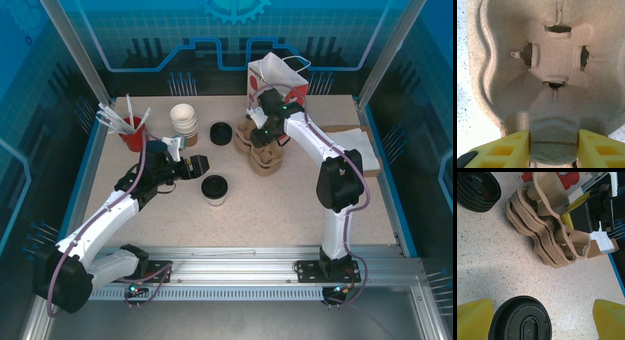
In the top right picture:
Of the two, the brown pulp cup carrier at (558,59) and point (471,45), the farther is the brown pulp cup carrier at (558,59).
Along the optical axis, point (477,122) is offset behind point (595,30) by 13.5 centimeters.
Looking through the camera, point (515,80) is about 10.5 centimeters away.
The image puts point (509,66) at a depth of 9.7 centimeters.
